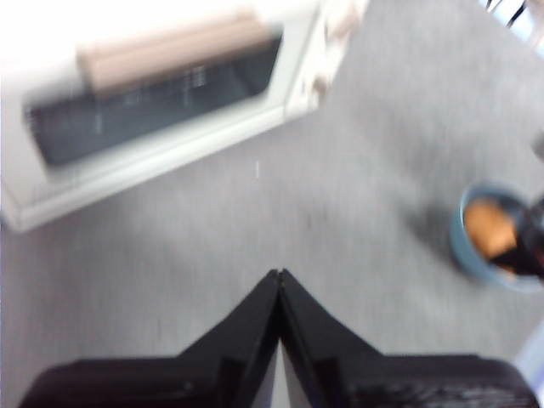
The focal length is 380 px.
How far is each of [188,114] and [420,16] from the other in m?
0.530

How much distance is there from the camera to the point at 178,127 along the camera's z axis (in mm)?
386

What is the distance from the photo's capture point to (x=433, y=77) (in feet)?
2.048

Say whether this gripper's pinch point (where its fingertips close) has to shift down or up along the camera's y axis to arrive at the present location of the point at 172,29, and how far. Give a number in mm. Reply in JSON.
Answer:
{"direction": "up", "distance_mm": 151}

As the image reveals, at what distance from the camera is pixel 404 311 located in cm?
41.8

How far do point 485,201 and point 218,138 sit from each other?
0.326 metres

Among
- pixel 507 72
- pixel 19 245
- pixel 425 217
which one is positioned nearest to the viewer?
pixel 19 245

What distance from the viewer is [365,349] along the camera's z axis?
0.081m

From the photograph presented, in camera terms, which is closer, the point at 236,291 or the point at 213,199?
the point at 236,291

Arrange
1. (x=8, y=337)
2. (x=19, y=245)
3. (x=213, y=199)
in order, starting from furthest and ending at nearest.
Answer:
(x=213, y=199)
(x=19, y=245)
(x=8, y=337)

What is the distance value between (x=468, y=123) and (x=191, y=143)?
426 millimetres

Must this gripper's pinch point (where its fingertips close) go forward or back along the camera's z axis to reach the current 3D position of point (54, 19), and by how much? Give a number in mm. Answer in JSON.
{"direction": "forward", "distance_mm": 106}

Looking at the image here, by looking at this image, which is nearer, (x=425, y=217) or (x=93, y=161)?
(x=93, y=161)

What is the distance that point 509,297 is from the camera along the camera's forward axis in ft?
1.508

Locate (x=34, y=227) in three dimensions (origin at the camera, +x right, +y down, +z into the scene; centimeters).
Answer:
(-23.1, 2.2, 36.8)

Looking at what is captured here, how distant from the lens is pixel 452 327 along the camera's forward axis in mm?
423

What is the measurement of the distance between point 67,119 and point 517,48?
779 mm

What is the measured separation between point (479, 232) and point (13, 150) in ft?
1.502

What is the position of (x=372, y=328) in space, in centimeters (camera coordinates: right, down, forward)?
(9.8, 12.8, 40.0)

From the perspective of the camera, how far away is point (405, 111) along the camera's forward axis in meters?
0.570

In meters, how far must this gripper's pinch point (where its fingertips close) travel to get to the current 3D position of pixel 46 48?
0.219

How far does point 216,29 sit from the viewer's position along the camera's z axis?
11.27 inches

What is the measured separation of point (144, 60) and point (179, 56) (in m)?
0.026

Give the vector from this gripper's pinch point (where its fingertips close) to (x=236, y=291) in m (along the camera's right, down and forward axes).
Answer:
(-0.042, 0.056, 0.260)

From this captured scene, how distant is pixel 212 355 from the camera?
0.079 m

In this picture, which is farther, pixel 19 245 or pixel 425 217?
pixel 425 217

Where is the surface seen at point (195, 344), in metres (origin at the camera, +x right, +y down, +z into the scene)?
(-0.018, 0.031, 0.085)
